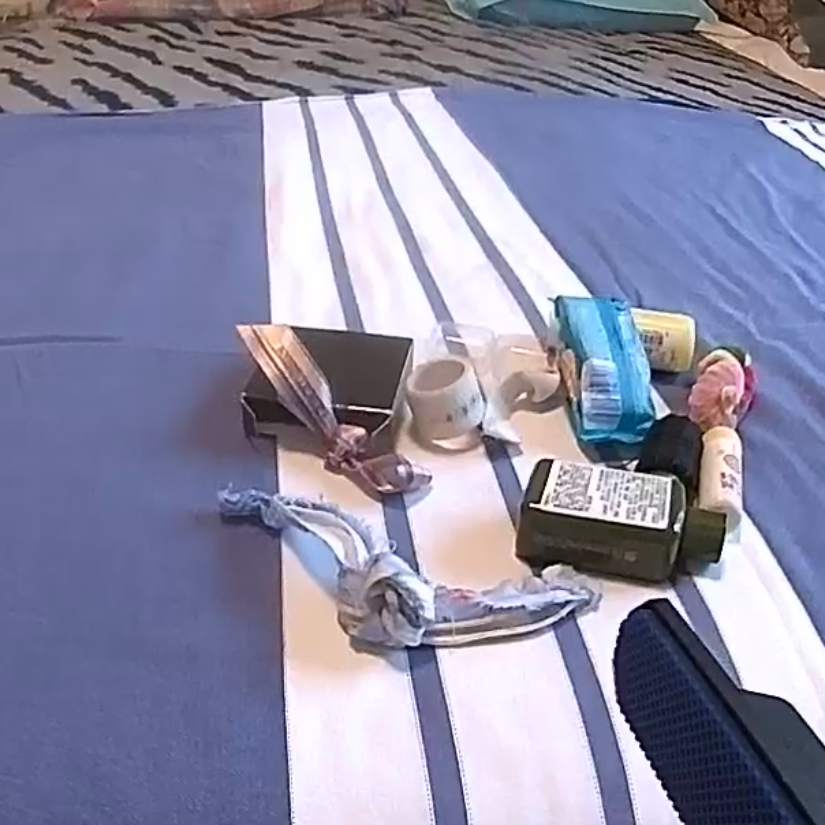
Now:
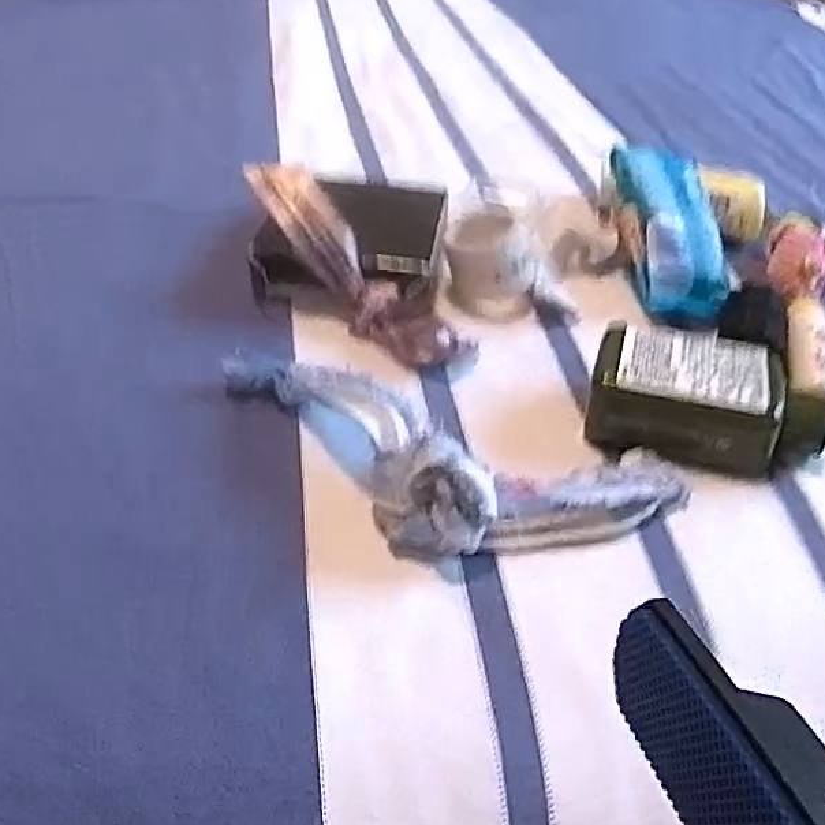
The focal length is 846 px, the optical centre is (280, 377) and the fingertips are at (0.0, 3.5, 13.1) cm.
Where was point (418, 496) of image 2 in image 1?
[372, 602]
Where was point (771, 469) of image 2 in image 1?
[672, 575]
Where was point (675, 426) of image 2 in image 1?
[590, 543]
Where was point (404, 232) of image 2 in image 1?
[372, 380]
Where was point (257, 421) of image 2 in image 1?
[246, 541]
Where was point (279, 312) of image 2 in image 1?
[266, 447]
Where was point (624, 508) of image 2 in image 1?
[542, 611]
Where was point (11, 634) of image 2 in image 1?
[48, 707]
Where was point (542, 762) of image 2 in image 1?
[467, 809]
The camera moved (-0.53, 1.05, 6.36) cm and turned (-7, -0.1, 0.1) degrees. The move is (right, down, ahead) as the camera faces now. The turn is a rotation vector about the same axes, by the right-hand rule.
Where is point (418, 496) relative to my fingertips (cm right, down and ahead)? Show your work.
In image 1: (372, 602)
Lens distortion: small
Without the rotation = (372, 602) rotated by (7, 0.1, -0.1) degrees = (372, 494)
Disparity in x = 372 - 418 = -46 px
Pixels from centre = 372 - 280 = 92 px
Depth = (focal length · move right - pixels from centre · move ahead) / disparity = (846 · (-0.53) - 92 · 6.36) / (-46) = (-448.38 - 585.12) / (-46) = -1033.5 / (-46) = 22.5 cm
Right of the camera = (x - centre x) · depth / focal length = (418 - 280) · 22.5 / 846 = 3.7 cm
Down from the camera = (y - centre y) · depth / focal length = (496 - 377) · 22.5 / 846 = 3.2 cm
From the fingertips = (right, down, depth) - fingertips = (3.7, 3.2, 22.5) - (0.0, 3.5, 13.1) = (3.7, -0.3, 9.4) cm
If I closed now, would that point be between the fingertips? no
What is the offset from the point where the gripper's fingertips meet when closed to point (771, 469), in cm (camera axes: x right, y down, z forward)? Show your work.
In image 1: (672, 575)
Lens distortion: too large to triangulate
Depth by eye ≈ 24.2 cm
Right of the camera ≈ 16.0 cm
Down from the camera ≈ 3.0 cm
From the fingertips = (right, down, depth) - fingertips = (16.0, 3.0, 24.2) - (0.0, 3.5, 13.1) = (16.0, -0.5, 11.1) cm
If I closed now, would that point be between the fingertips? no
